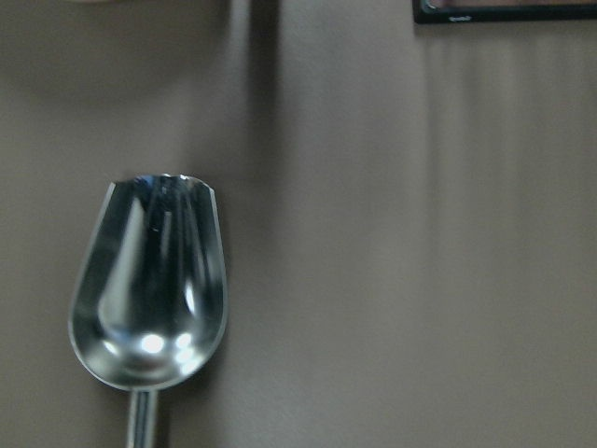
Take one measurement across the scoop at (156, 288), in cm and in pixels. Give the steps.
True span ≈ 14.8 cm
Endpoints: (125, 391), (191, 177)
Span in pixels = √((191 - 125)² + (391 - 177)²) = 224 px
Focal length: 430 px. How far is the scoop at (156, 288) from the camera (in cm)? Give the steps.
Distance from the camera = focal length × true span / span in pixels = 430 × 14.8 / 224 = 28.4 cm
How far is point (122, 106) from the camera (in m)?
0.322
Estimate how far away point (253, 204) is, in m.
0.325
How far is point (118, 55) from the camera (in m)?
0.324
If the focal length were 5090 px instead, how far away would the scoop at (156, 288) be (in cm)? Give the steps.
Distance from the camera = focal length × true span / span in pixels = 5090 × 14.8 / 224 = 336.3 cm
